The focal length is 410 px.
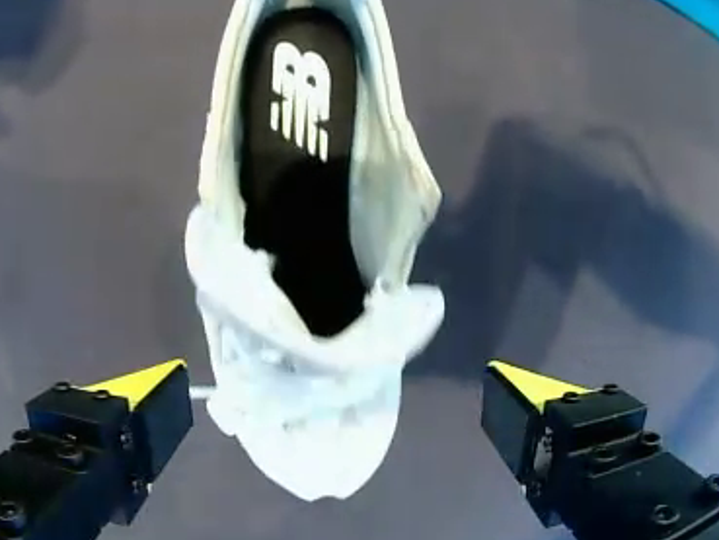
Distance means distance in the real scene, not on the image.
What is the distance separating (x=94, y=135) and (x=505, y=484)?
39.9 centimetres

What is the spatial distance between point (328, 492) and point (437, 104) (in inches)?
9.48

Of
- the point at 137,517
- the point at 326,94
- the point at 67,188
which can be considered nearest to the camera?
the point at 326,94

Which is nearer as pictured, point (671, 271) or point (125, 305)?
point (125, 305)

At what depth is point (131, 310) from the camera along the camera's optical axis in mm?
228

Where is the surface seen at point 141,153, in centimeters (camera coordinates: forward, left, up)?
(21.6, 13.2, 6.8)

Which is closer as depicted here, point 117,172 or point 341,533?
point 117,172

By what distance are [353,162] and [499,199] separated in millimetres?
115

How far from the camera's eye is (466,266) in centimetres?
26.1

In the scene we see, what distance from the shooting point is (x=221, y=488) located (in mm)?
254

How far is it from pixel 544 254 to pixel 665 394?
0.238 metres

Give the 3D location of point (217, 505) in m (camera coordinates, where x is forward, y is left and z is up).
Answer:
(0.255, 0.101, -0.178)

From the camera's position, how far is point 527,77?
0.251m

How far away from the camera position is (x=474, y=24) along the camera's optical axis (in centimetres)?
24.0

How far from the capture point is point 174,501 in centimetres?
25.0

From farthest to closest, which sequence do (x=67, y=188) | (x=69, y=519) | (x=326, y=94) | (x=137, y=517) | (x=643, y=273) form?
(x=643, y=273), (x=137, y=517), (x=67, y=188), (x=326, y=94), (x=69, y=519)

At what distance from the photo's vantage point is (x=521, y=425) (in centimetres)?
8.9

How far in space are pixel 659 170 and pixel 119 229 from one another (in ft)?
1.383

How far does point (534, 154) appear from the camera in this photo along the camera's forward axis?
25.9cm

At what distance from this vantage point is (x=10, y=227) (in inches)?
8.06

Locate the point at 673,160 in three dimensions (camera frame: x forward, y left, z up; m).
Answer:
(0.286, -0.290, 0.088)

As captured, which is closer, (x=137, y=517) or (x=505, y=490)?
(x=137, y=517)

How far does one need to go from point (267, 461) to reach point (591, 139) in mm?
308
